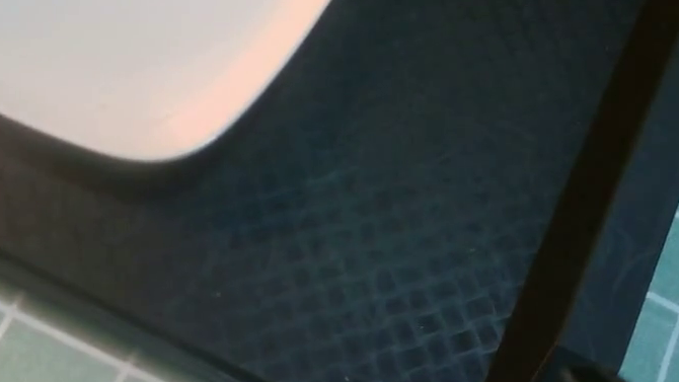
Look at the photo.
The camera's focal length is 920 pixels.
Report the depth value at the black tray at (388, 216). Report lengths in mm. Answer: The camera is 376 millimeters from the black tray at (388, 216).
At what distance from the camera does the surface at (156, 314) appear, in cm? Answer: The depth is 35.2 centimeters.
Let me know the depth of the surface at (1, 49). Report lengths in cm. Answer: Roughly 36.9 centimeters from the viewpoint.
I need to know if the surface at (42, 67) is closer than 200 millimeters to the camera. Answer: no
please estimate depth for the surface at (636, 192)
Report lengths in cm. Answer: 36.1 centimeters, roughly.
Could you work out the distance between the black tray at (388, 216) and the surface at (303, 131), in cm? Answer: Estimated: 5.0 centimeters.
